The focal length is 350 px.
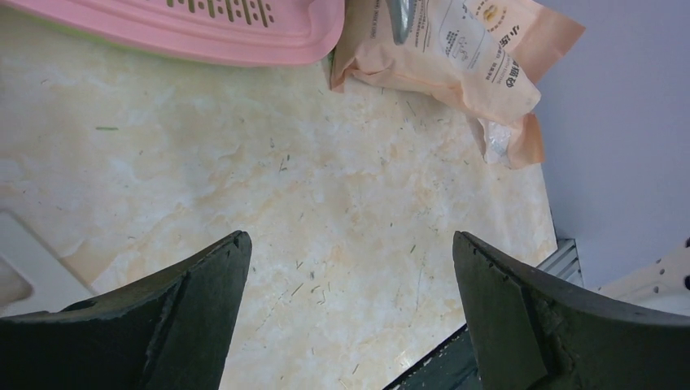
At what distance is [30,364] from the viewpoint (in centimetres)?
5.3

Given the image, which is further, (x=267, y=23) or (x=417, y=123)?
(x=417, y=123)

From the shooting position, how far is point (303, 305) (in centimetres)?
36.7

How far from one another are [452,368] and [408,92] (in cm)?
39.9

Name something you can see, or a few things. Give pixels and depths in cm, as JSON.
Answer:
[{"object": "bag", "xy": [456, 40], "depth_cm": 40.4}]

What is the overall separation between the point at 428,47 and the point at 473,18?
0.260ft

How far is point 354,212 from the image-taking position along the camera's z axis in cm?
41.9

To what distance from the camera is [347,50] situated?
395 millimetres

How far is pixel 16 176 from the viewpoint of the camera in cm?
24.1

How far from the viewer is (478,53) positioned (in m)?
0.414

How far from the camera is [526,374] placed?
8.7cm

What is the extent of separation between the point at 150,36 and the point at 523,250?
26.06 inches

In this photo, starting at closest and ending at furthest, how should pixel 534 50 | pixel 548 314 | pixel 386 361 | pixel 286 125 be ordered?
pixel 548 314, pixel 286 125, pixel 386 361, pixel 534 50

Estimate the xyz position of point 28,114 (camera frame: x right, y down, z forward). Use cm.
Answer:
(-23.0, -5.8, 24.7)

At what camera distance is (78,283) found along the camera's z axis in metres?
0.251

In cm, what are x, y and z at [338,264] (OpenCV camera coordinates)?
(-1.3, 7.9, 39.9)

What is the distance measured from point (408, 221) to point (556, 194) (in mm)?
517

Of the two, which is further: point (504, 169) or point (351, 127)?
point (504, 169)
